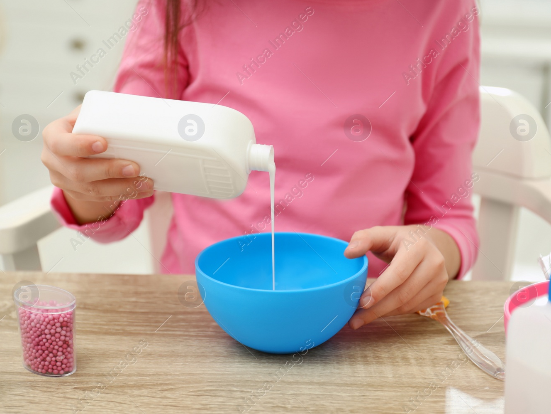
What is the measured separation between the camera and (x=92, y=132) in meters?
0.52

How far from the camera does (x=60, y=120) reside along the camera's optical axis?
61cm

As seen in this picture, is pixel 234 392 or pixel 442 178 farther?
pixel 442 178

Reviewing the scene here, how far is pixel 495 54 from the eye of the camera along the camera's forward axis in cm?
315

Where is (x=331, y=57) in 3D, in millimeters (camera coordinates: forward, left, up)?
(789, -75, 199)

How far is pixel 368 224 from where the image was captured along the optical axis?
0.83 m

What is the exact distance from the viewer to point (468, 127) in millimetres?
863

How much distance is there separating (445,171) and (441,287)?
11.0 inches

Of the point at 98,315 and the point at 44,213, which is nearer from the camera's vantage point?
the point at 98,315

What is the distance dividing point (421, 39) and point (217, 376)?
54cm

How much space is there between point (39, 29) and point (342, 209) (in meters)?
3.03

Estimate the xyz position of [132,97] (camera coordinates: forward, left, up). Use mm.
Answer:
(520, 125, 96)

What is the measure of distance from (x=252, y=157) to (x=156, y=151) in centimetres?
9

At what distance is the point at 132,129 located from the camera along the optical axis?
0.51m

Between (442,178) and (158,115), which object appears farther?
(442,178)

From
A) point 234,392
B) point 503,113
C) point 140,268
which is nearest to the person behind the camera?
point 234,392

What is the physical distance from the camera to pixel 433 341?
581mm

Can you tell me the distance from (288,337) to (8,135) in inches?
137

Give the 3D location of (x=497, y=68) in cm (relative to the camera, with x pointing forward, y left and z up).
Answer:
(320, -120, 75)

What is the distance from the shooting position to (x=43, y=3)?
3251 mm

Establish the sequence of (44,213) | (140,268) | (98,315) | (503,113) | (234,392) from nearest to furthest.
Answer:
(234,392)
(98,315)
(44,213)
(503,113)
(140,268)

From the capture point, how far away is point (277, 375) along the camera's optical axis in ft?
1.69

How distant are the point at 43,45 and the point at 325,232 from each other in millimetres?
3010
